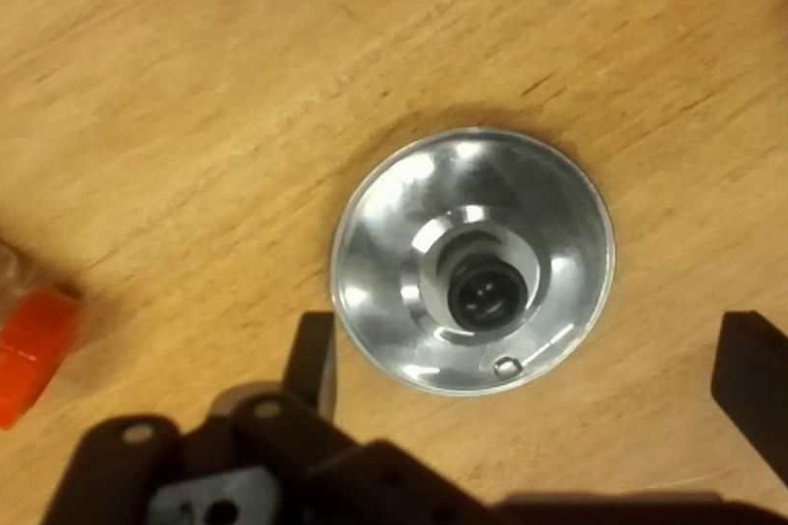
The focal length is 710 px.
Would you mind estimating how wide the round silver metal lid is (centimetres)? 9.3
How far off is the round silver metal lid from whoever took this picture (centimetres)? 22.4
